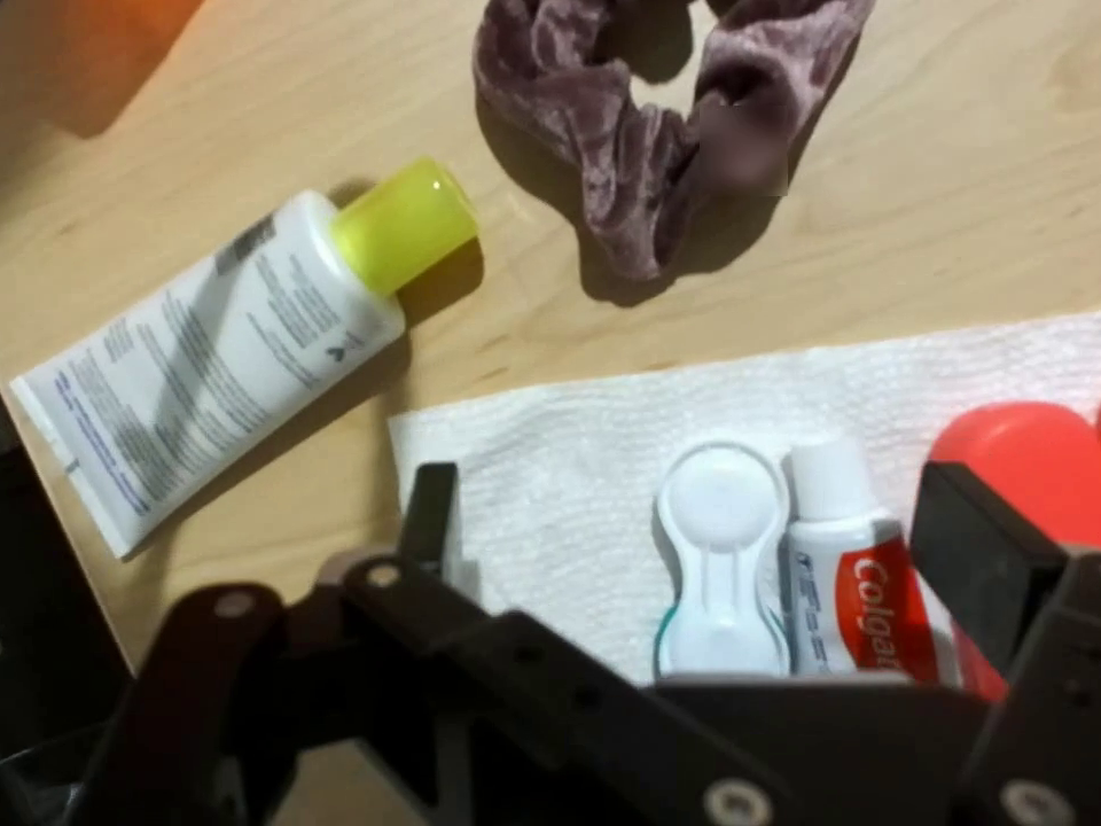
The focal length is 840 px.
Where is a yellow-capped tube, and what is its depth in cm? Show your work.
Pixel: (208, 368)
Opposite edges: (212, 255), (309, 404)
Size in the image = √((309 - 212)² + (404 - 255)²) = 178 px
Real size ≈ 4.1 cm
Distance = focal length × real size / size in the image = 840 × 4.1 / 178 = 19.3 cm
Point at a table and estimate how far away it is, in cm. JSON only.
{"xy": [1057, 240], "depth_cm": 19.9}
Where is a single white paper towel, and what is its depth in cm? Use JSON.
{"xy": [540, 482], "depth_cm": 21.0}
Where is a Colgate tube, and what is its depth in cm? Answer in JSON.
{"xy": [857, 592], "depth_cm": 19.0}
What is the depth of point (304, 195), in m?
0.192
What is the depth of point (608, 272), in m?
0.208
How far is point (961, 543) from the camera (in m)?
0.144
